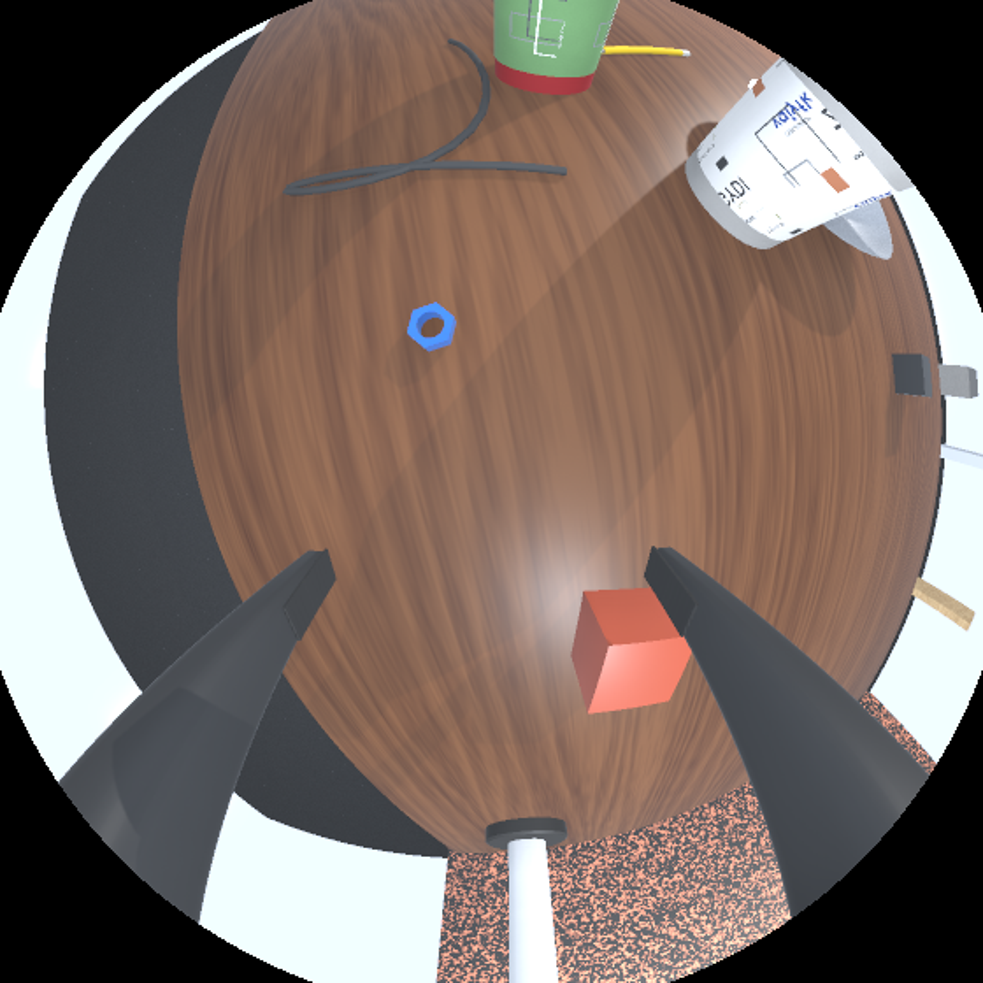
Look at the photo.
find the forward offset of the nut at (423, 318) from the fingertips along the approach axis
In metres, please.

Around 0.049 metres to go.

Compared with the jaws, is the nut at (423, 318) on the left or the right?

Left, that's it.

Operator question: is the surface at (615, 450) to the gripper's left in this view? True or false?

False

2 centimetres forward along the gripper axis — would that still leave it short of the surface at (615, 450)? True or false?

True

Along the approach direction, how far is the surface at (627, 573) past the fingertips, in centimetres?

3.5 centimetres in the pointing direction.

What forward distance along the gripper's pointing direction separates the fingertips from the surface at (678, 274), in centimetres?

5.6 centimetres from the fingertips.

